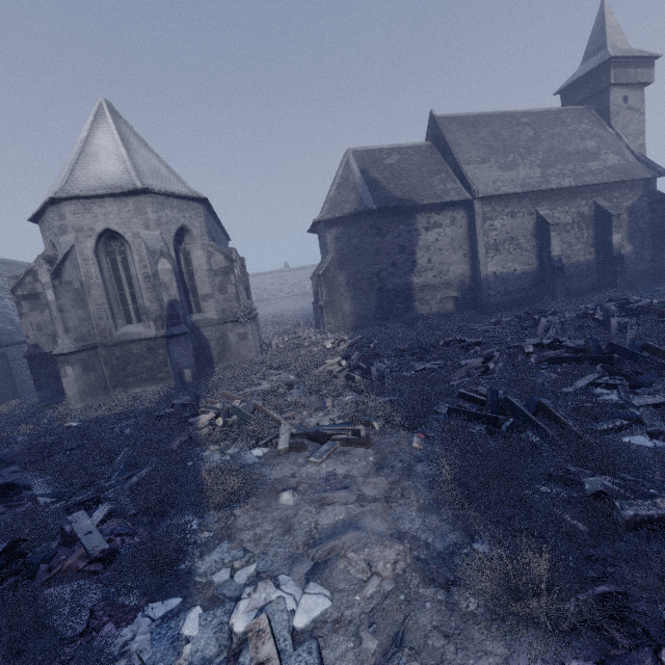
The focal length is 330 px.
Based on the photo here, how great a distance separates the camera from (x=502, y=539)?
3.47 meters

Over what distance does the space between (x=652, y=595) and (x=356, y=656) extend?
2393mm

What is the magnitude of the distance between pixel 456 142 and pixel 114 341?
73.0 feet

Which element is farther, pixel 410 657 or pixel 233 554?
pixel 233 554

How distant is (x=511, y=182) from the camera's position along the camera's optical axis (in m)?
20.0

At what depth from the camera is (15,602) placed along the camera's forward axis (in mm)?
3342

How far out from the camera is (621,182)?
21.3m

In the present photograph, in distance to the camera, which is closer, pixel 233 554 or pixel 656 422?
pixel 233 554

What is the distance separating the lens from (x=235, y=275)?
14469 mm

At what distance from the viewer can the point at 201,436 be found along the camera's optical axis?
7.48 m

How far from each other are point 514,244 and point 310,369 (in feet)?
53.3

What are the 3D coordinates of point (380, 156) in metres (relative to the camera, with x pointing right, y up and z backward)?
(3.12, 11.37, -21.47)

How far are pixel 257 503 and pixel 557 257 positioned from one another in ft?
71.7

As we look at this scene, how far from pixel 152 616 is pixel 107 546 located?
1.47 metres

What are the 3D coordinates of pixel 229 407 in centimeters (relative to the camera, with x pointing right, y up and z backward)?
(-257, -187, -827)

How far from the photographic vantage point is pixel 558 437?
16.0 feet

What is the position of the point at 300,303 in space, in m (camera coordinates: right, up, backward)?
(-6.68, 6.03, -70.12)

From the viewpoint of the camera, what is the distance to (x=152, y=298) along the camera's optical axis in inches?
497

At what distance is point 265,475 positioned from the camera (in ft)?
19.1

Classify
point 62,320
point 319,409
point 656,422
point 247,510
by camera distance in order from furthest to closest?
point 62,320
point 319,409
point 656,422
point 247,510

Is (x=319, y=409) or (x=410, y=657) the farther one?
(x=319, y=409)

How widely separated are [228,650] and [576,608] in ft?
9.67

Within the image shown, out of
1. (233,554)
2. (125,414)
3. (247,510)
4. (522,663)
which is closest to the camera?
(522,663)
